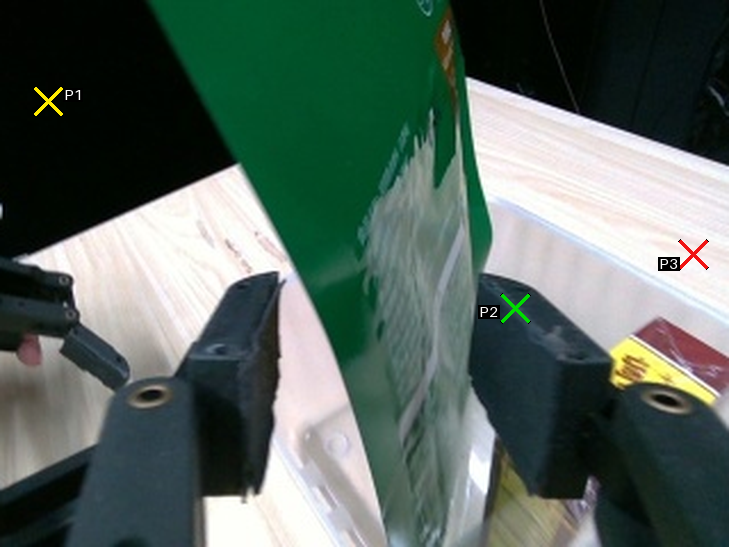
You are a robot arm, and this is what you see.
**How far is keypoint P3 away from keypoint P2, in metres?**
0.301 metres.

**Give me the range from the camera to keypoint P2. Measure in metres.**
0.088 metres.

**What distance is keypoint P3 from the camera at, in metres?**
0.328 metres.

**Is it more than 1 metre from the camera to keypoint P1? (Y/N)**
N.

